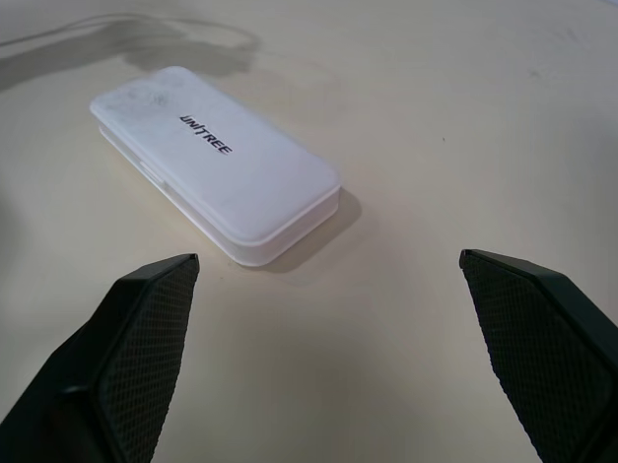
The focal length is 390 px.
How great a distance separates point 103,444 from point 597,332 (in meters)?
0.078

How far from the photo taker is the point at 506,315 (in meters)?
0.082

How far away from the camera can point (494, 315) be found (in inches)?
3.41

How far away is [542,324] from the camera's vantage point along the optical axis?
7.0cm

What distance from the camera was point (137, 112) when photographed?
0.835 ft

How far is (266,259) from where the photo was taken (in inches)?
8.27

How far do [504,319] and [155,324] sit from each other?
7.1cm

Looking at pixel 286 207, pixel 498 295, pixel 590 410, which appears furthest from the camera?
pixel 286 207

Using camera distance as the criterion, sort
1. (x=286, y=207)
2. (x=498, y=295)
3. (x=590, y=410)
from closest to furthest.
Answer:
(x=590, y=410) < (x=498, y=295) < (x=286, y=207)

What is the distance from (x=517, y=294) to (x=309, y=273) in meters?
0.148

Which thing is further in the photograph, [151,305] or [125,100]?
[125,100]

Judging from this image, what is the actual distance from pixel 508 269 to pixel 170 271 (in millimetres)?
72

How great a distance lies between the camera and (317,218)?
22.7 cm

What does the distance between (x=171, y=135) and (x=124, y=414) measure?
0.690 ft

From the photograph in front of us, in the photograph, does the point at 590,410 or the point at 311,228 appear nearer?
the point at 590,410

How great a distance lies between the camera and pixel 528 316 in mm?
73

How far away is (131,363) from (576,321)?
0.240ft

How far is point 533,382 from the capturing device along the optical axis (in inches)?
2.83

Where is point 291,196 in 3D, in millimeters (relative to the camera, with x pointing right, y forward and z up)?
(-10, 214, 19)

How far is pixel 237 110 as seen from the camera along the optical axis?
0.849 feet

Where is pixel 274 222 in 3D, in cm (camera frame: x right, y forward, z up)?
(-1.8, 20.3, 0.5)

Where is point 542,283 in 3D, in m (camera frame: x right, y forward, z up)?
(0.043, 0.072, -0.010)

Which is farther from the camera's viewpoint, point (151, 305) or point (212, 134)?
point (212, 134)
